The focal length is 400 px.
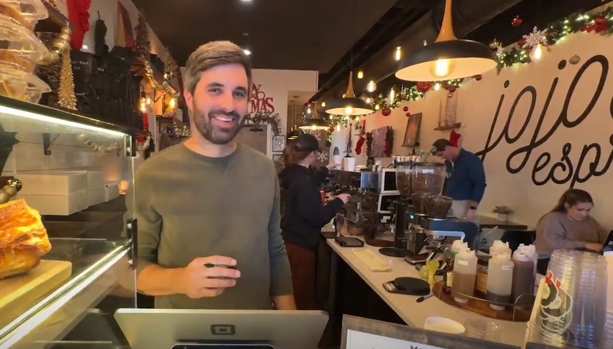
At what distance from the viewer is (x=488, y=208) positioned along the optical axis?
5.16 m

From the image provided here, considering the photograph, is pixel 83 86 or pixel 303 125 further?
pixel 303 125

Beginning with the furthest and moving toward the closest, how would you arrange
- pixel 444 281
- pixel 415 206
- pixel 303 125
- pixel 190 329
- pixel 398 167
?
1. pixel 303 125
2. pixel 398 167
3. pixel 415 206
4. pixel 444 281
5. pixel 190 329

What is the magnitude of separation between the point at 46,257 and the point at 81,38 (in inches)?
89.1

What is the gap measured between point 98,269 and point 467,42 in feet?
6.57

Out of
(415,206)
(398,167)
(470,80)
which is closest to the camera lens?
(415,206)

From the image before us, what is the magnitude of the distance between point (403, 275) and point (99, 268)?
1.65m

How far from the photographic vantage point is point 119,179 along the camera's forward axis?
1.54m

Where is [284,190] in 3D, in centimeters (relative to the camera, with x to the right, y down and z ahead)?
(-18, 13, 328)

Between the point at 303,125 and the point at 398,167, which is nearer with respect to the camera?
the point at 398,167

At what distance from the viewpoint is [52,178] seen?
1532 millimetres

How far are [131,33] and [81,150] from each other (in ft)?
8.36

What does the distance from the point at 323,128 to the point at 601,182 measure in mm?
4635

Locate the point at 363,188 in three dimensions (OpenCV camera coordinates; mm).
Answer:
(551, 140, 3872)

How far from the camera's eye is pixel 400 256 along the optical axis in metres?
2.72

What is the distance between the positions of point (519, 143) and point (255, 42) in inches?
145

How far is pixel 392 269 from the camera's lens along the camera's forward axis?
243cm

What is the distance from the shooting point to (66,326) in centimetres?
115

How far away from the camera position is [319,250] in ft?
12.8

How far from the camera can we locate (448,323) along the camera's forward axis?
4.54 feet

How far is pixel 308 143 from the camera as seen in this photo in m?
3.14

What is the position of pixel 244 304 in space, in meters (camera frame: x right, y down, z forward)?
(-0.21, 0.45, 1.37)
